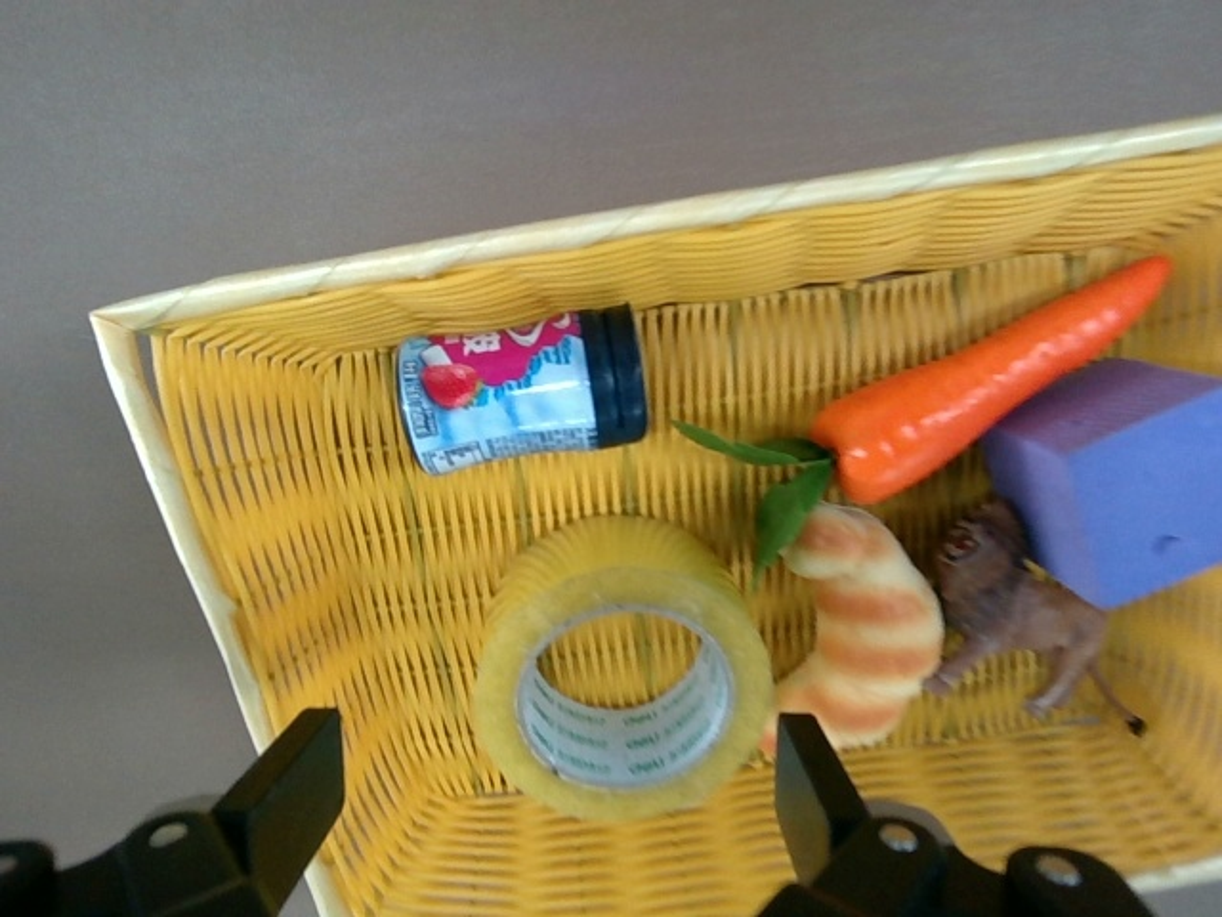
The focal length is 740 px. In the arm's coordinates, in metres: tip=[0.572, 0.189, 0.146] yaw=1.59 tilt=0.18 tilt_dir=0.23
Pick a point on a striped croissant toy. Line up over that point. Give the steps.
Striped croissant toy: at (867, 642)
Going straight down, the gripper lands at: (571, 503)
Offset right in the picture ≈ 0.115 m
Offset up in the picture ≈ -0.048 m
Picture right, in the arm's axes = (cos(yaw), sin(yaw)) = (cos(1.59), sin(1.59)) = (-0.019, 1.000)
Picture up, in the arm's axes = (-sin(yaw), cos(yaw)) = (-1.000, -0.019)
Move = offset right × picture right + offset up × picture up = 0.115 × (-0.019, 1.000) + (-0.048) × (-1.000, -0.019) = (0.046, 0.116) m
Target = tip + move = (0.572, 0.189) + (0.046, 0.116) = (0.618, 0.305) m
Distance to move = √(0.046² + 0.116²) = 0.125 m
Lined up before moving (within 0.02 m)? 0.125 ≥ 0.02, so no
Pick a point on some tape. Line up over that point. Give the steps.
Tape: at (623, 558)
Going straight down, the gripper lands at: (571, 503)
Offset right in the picture ≈ 0.019 m
Offset up in the picture ≈ -0.006 m
Picture right, in the arm's axes = (cos(yaw), sin(yaw)) = (cos(1.59), sin(1.59)) = (-0.019, 1.000)
Picture up, in the arm's axes = (-sin(yaw), cos(yaw)) = (-1.000, -0.019)
Move = offset right × picture right + offset up × picture up = 0.019 × (-0.019, 1.000) + (-0.006) × (-1.000, -0.019) = (0.006, 0.019) m
Target = tip + move = (0.572, 0.189) + (0.006, 0.019) = (0.578, 0.208) m
Distance to move = √(0.006² + 0.019²) = 0.01992 m
Lined up before moving (within 0.02 m)? 0.01992 < 0.02, so yes
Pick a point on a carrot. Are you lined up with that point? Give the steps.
Carrot: at (993, 377)
Going straight down, the gripper lands at: (571, 503)
Offset right in the picture ≈ 0.151 m
Offset up in the picture ≈ 0.056 m
Picture right, in the arm's axes = (cos(yaw), sin(yaw)) = (cos(1.59), sin(1.59)) = (-0.019, 1.000)
Picture up, in the arm's axes = (-sin(yaw), cos(yaw)) = (-1.000, -0.019)
Move = offset right × picture right + offset up × picture up = 0.151 × (-0.019, 1.000) + 0.056 × (-1.000, -0.019) = (-0.059, 0.150) m
Target = tip + move = (0.572, 0.189) + (-0.059, 0.150) = (0.513, 0.339) m
Distance to move = √((-0.059)² + 0.150²) = 0.161 m
Lined up (within 0.02 m)? 0.161 ≥ 0.02, so no
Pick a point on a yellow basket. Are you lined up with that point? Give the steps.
Yellow basket: at (575, 232)
Going straight down, the gripper lands at: (571, 503)
Offset right in the picture ≈ 0.004 m
Offset up in the picture ≈ 0.106 m
Picture right, in the arm's axes = (cos(yaw), sin(yaw)) = (cos(1.59), sin(1.59)) = (-0.019, 1.000)
Picture up, in the arm's axes = (-sin(yaw), cos(yaw)) = (-1.000, -0.019)
Move = offset right × picture right + offset up × picture up = 0.004 × (-0.019, 1.000) + 0.106 × (-1.000, -0.019) = (-0.106, 0.002) m
Target = tip + move = (0.572, 0.189) + (-0.106, 0.002) = (0.466, 0.191) m
Distance to move = √((-0.106)² + 0.002²) = 0.106 m
Lined up (within 0.02 m)? 0.106 ≥ 0.02, so no
